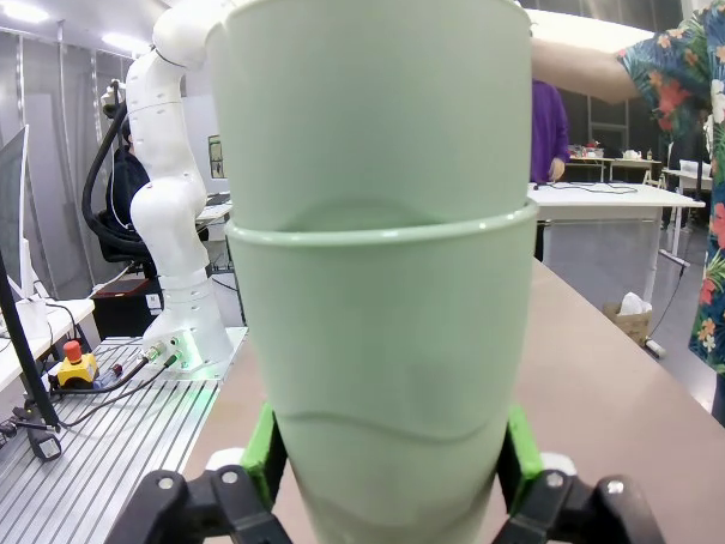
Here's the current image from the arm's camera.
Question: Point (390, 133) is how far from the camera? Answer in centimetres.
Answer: I'd estimate 6.3 centimetres.

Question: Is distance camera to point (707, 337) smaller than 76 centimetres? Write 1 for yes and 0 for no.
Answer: 1

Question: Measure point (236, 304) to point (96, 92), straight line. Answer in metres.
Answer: It's about 3.155 metres.

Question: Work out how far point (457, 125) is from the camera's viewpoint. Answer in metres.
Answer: Approximately 0.065 metres.

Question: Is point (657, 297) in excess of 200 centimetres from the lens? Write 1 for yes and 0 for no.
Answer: 1

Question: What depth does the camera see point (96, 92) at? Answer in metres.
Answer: Point (96, 92) sits about 3.658 metres away.

